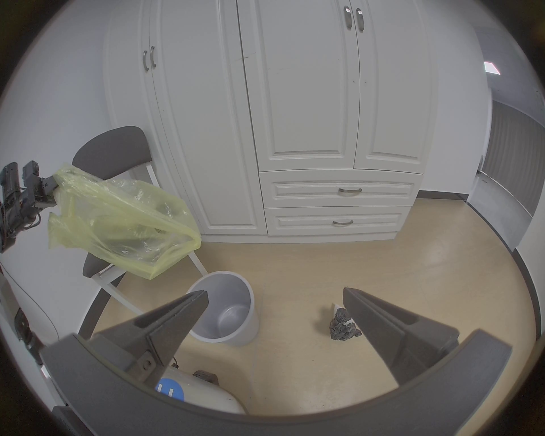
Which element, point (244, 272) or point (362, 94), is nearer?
point (362, 94)

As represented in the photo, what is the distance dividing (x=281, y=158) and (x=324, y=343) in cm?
73.0

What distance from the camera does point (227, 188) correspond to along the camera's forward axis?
66.2 centimetres

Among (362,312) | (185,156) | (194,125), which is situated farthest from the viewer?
(185,156)

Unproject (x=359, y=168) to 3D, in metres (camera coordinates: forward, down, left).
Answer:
(0.546, -0.209, -0.365)

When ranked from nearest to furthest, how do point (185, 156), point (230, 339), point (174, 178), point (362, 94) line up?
1. point (230, 339)
2. point (362, 94)
3. point (185, 156)
4. point (174, 178)

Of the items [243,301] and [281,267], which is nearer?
[243,301]

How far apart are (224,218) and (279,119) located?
21.66 inches

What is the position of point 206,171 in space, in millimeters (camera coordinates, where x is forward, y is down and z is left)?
(615, -212, 296)

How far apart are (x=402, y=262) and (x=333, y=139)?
0.752 meters

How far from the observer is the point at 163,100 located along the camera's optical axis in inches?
16.43

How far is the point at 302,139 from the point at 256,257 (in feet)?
2.051

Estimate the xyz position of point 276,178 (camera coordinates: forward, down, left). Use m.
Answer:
(0.611, -0.169, -0.018)

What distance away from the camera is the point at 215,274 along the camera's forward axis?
0.456 metres

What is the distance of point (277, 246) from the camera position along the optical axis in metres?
0.856

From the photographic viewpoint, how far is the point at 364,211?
2.179ft

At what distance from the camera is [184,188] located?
0.681 metres

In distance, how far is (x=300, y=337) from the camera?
45.9 cm

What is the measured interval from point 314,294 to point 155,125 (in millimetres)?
1040

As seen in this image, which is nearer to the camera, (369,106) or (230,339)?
(230,339)

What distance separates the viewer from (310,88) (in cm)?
39.1

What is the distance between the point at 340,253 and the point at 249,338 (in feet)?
2.014

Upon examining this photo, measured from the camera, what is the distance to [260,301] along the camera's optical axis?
23.57 inches
